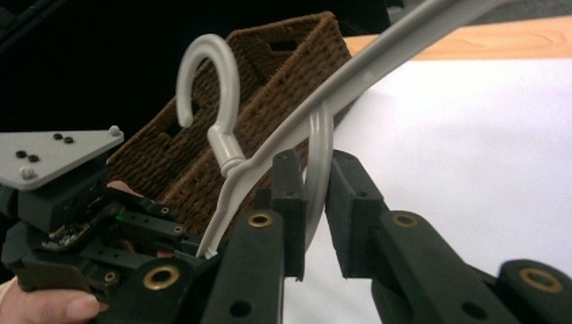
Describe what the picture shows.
Black gripper jaws are at a pale grey clothes hanger, with a brown woven basket behind it and a person's hand near another black device at the left.
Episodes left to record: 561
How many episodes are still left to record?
561 episodes
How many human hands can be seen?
One
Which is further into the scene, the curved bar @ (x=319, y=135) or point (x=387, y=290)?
the curved bar @ (x=319, y=135)
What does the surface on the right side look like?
It is a plain white surface with a strip of light wood along its far edge.
